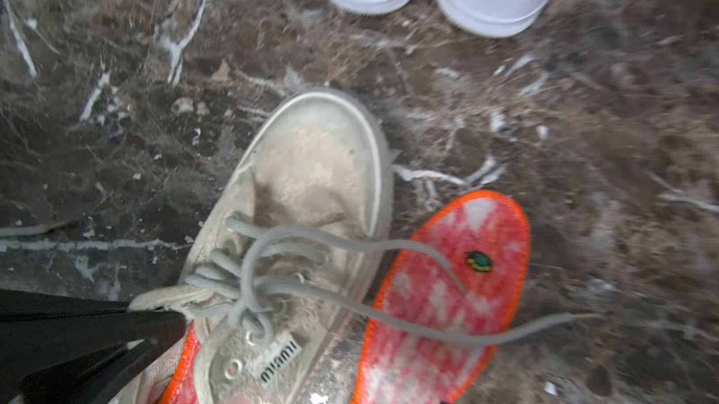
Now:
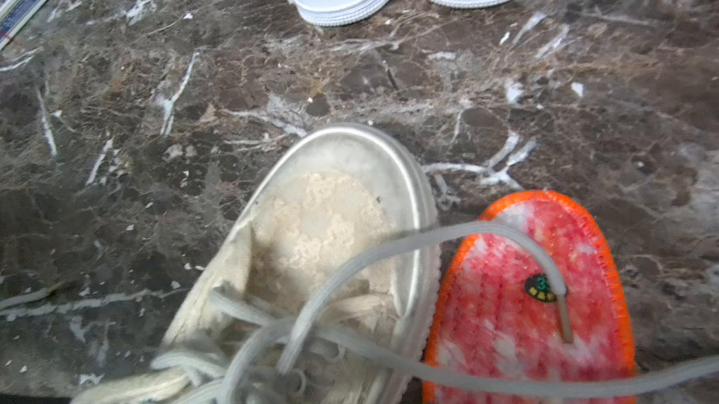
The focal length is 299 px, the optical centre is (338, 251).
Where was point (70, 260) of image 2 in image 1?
[68, 199]
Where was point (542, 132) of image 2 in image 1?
[511, 162]
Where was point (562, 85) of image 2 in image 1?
[532, 125]
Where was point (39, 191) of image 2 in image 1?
[18, 115]
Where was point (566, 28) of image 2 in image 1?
[545, 75]
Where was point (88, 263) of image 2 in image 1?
[91, 205]
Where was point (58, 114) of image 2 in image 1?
[33, 24]
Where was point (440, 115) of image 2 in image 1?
[438, 128]
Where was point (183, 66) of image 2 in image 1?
[192, 8]
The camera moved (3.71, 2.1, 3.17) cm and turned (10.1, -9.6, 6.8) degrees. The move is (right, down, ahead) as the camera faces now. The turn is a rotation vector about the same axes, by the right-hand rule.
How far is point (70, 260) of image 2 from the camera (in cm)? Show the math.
Match in image 1: (68, 199)
Lens distortion: small
Corrected for the turn = (68, 199) rotated by (-10.1, 9.6, -6.8) degrees = (148, 281)
Shift in x = 148 − 70 = 78 px
Pixels from centre = 148 − 338 = -190 px
Depth = (focal length × move right − pixels from centre × move ahead) ÷ shift = (299 × 3.71 − (-190) × 3.17) ÷ 78 = (1109.29 − (-602.3)) ÷ 78 = 1711.59 ÷ 78 = 21.9 cm
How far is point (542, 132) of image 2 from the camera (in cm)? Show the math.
Match in image 1: (511, 162)
Lens distortion: small, but non-square pixels can throw off triangulation
Depth by eye ≈ 15.8 cm
